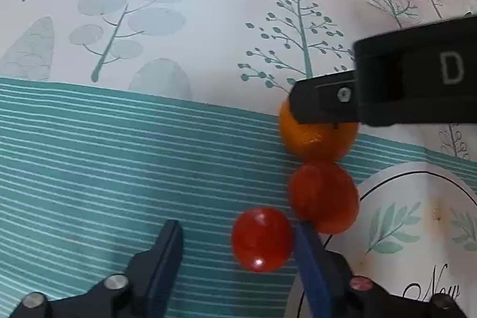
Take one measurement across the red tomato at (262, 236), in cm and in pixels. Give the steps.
Actual size ~ 2.7 cm
Endpoints: (262, 207), (262, 272)
Apparent size = 272 - 207 = 65 px
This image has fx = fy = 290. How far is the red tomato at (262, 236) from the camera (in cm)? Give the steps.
Depth = focal length * actual size / apparent size = 290 * 2.7 / 65 = 12.0 cm
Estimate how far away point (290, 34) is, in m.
0.184
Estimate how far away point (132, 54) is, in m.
0.159
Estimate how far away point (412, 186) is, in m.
0.158
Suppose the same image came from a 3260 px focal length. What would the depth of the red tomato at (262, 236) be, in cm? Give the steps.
Depth = focal length * actual size / apparent size = 3260 * 2.7 / 65 = 135.4 cm
